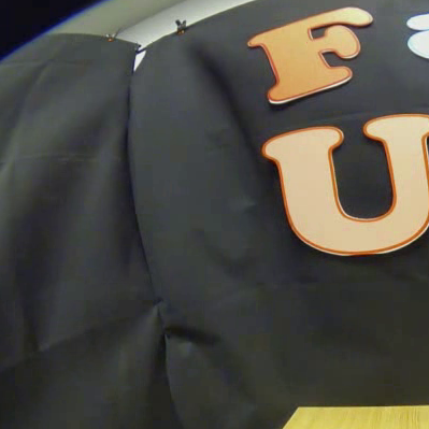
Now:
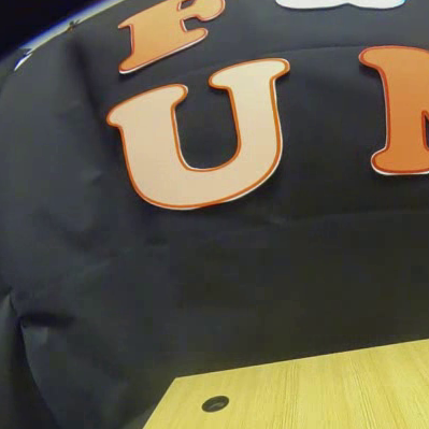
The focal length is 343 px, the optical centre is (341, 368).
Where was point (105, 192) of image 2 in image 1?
[258, 224]
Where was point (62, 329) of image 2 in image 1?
[206, 346]
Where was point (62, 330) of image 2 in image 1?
[205, 347]
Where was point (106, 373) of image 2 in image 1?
[238, 392]
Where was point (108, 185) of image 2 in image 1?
[261, 217]
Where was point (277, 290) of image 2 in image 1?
[416, 340]
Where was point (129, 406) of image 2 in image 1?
[252, 426]
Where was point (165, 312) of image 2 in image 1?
[306, 345]
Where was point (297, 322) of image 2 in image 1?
[428, 370]
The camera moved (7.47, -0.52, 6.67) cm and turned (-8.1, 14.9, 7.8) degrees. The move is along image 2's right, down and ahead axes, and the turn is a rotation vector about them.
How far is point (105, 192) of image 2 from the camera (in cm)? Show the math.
In image 1: (258, 224)
Lens distortion: too large to triangulate
Depth by eye ≈ 45.1 cm
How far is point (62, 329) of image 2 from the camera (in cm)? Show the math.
In image 1: (206, 346)
Lens distortion: too large to triangulate
Depth by eye ≈ 48.2 cm
